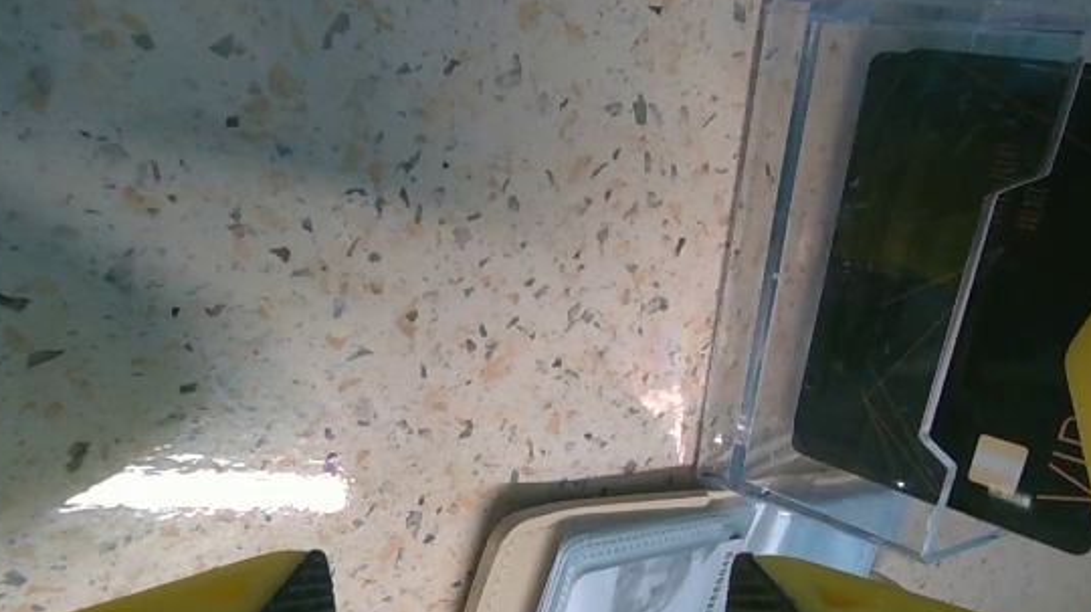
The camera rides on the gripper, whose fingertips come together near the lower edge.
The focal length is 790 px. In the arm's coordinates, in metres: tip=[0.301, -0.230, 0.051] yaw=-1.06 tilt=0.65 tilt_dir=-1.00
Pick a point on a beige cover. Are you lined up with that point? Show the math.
Beige cover: pixel (516, 558)
Spot straight below the gripper: (373, 435)
Offset right in the image ≈ 0.023 m
Offset up in the image ≈ -0.033 m
Image right, in the arm's axes = (cos(yaw), sin(yaw)) = (cos(-1.06), sin(-1.06)) = (0.489, -0.872)
Image up, in the arm's axes = (-sin(yaw), cos(yaw)) = (0.872, 0.489)
Move = offset right × image right + offset up × image up = 0.023 × (0.489, -0.872) + (-0.033) × (0.872, 0.489) = (-0.018, -0.036) m
Goal = tip + move = (0.301, -0.230) + (-0.018, -0.036) = (0.283, -0.266) m
Length of the move = √((-0.018)² + (-0.036)²) = 0.040 m
Lined up (within 0.02 m)? 0.040 ≥ 0.02, so no
